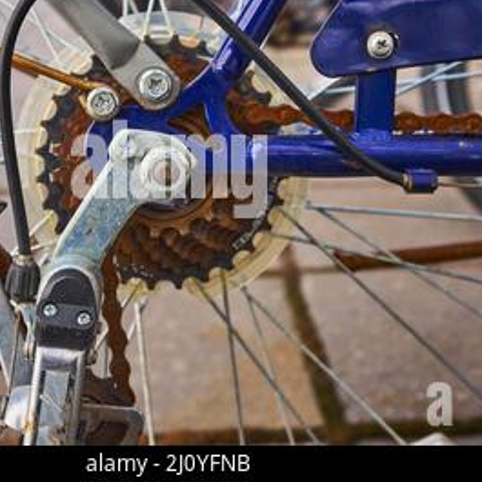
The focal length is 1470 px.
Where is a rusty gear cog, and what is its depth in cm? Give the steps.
Location: (159, 226)
Edges: (62, 90), (239, 262)
Size in pixels = √((239 - 62)² + (262 - 90)²) = 247 px
Real size ≈ 11.2 cm
Depth = focal length × real size / size in pixels = 1470 × 11.2 / 247 = 66.7 cm
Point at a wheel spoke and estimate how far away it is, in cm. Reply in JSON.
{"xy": [435, 215], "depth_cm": 74.0}
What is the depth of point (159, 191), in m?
0.612
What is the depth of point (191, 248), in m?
0.674
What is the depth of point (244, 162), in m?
0.632
